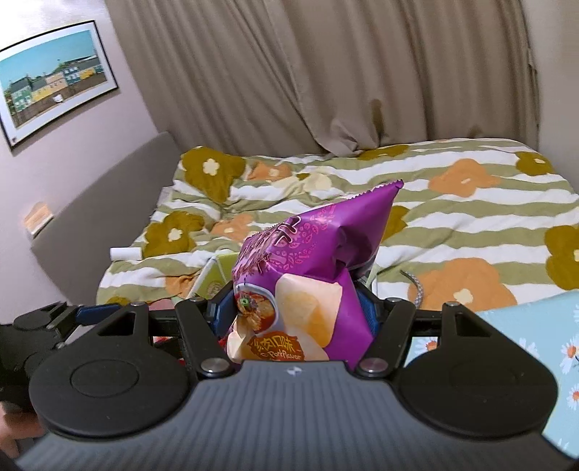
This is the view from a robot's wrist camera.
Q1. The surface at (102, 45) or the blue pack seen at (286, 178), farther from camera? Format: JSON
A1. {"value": null}

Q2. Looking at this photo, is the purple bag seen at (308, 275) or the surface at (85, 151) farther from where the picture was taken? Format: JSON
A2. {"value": "surface at (85, 151)"}

